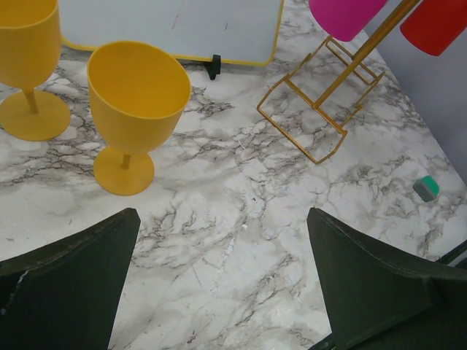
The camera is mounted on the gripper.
[request] Which way, closer to the camera or farther from it, must the white dry-erase board at (192, 29) be carried to arrive at the yellow goblet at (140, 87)?
[reply] closer
[request] quick one: in the image, would the yellow goblet go down or up to get to the white dry-erase board at (192, 29)?
[reply] up
[request] Is the yellow goblet located right or left of the gripper in the camera view?
[reply] left
